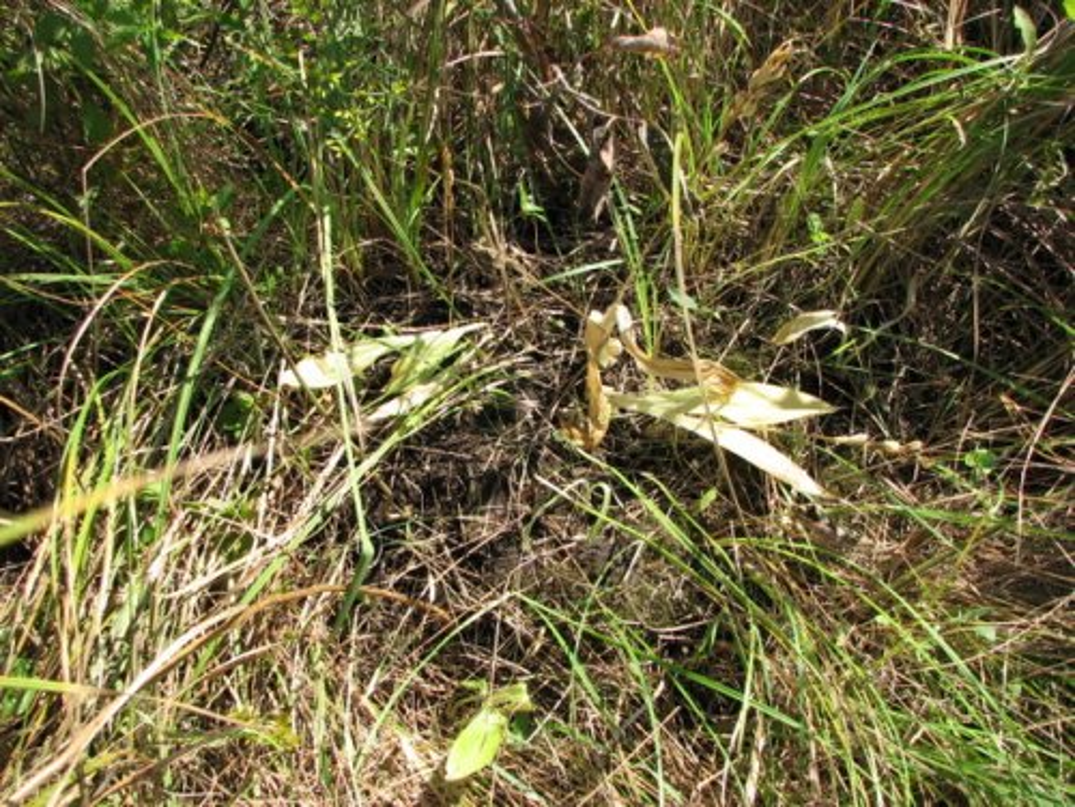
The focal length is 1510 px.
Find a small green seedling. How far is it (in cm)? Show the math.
Location: (486, 732)
Opposite edges: (448, 780), (523, 683)
Size in pixels = √((523 − 448)² + (780 − 683)²) = 123 px
True size ≈ 7.6 cm
Distance = focal length × true size / size in pixels = 1510 × 7.6 / 123 = 93.3 cm
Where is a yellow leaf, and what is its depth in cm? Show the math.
Location: (753, 452)
Opposite edges: (676, 416), (826, 493)
Size in pixels = √((826 − 676)² + (493 − 416)²) = 169 px
True size ≈ 10.9 cm
Distance = focal length × true size / size in pixels = 1510 × 10.9 / 169 = 97.4 cm
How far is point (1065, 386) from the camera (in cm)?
99.6
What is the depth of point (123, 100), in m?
0.943
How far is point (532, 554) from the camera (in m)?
0.989
